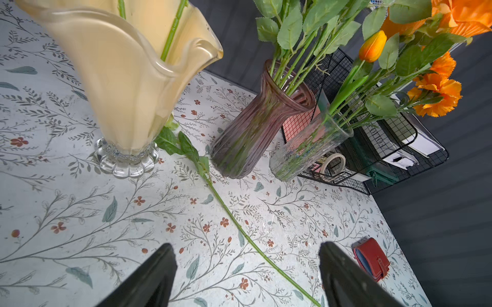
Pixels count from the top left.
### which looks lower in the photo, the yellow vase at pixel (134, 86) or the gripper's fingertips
The gripper's fingertips are lower in the photo.

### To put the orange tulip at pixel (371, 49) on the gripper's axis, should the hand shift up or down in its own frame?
In gripper coordinates, the vertical direction toward the orange tulip at pixel (371, 49) is up.

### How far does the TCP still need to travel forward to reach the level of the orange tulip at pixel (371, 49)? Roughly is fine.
Along the tool axis, the orange tulip at pixel (371, 49) sits beyond the tool tip by 28cm.

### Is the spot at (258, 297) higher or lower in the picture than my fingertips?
The spot at (258, 297) is lower in the picture.

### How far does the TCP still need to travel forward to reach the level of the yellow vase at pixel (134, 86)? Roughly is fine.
Along the tool axis, the yellow vase at pixel (134, 86) sits beyond the tool tip by 10cm.

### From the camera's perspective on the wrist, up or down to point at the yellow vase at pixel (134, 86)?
Seen from the hand camera, aiming at the yellow vase at pixel (134, 86) calls for a shift up.

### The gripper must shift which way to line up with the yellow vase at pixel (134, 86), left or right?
Relative to the gripper, the yellow vase at pixel (134, 86) is on the left.

